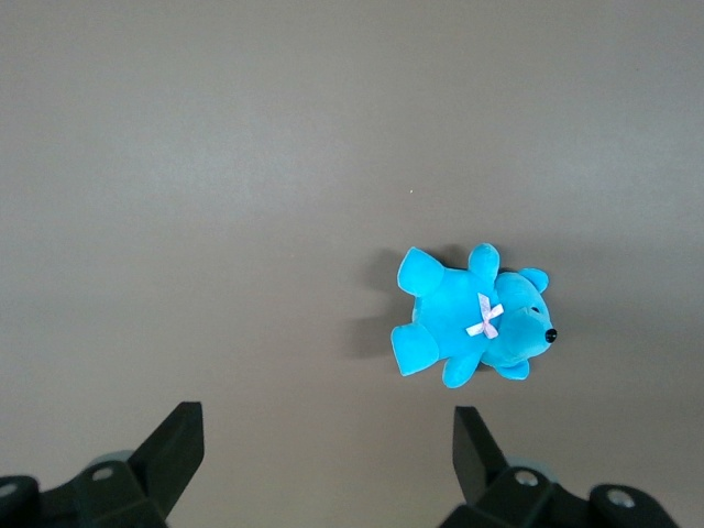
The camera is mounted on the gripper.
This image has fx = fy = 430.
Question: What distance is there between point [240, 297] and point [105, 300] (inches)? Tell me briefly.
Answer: approx 7.3 inches

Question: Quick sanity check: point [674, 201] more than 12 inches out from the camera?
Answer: yes

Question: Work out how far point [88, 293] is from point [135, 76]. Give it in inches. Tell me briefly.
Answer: approx 11.2 inches

